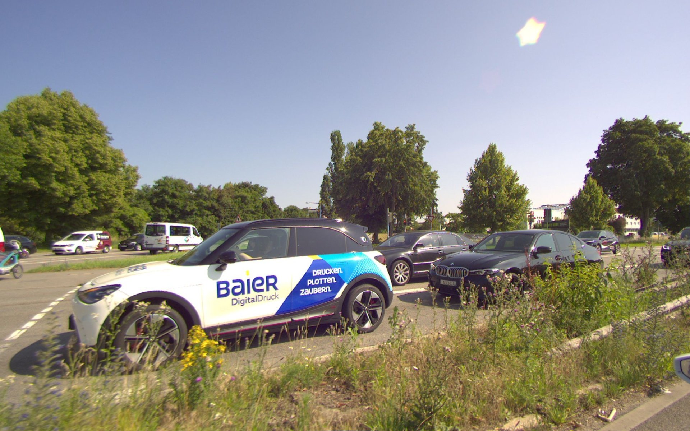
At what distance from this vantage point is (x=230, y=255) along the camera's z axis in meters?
4.12

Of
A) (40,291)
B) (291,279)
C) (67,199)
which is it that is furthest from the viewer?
(67,199)

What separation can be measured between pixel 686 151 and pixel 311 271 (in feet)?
207

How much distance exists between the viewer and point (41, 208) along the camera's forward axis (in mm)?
34121

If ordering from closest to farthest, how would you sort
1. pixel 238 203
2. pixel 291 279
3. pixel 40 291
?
pixel 291 279 < pixel 40 291 < pixel 238 203

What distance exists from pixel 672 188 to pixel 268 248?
6470cm

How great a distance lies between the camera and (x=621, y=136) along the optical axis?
49.3m

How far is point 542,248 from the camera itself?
7.18 meters

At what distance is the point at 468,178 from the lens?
128 ft

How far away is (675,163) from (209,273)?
61514 mm

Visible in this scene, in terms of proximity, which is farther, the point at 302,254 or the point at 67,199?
the point at 67,199

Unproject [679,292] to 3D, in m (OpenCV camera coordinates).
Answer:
(5.19, 1.11, 5.53)

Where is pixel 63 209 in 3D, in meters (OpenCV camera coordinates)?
(-27.46, -0.83, 34.15)

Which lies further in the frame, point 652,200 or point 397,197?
point 652,200

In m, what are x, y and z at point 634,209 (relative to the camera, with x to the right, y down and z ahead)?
(41.36, -1.22, 51.10)

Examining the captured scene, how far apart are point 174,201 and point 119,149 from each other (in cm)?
2924

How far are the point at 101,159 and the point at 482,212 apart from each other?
38.7 metres

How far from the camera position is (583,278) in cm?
450

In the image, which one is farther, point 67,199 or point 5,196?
point 67,199

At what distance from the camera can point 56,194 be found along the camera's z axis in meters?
34.0

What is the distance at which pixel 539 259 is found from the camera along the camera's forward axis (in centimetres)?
481

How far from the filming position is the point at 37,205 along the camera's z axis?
110 ft

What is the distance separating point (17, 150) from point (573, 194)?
56.7 metres
